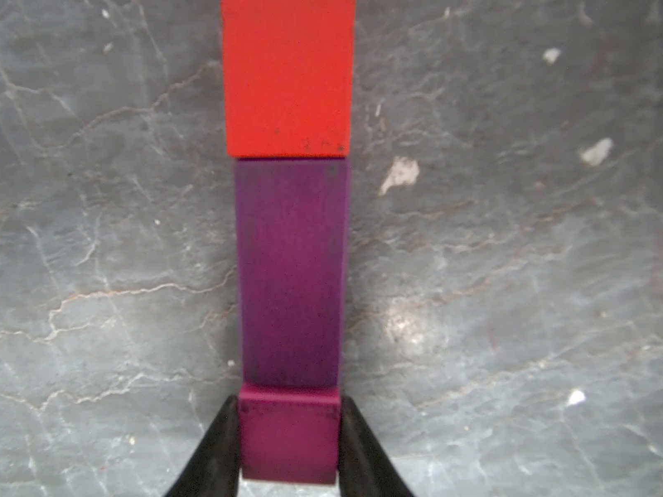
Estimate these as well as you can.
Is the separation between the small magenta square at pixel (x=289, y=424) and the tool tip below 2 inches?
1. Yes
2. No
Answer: 1.
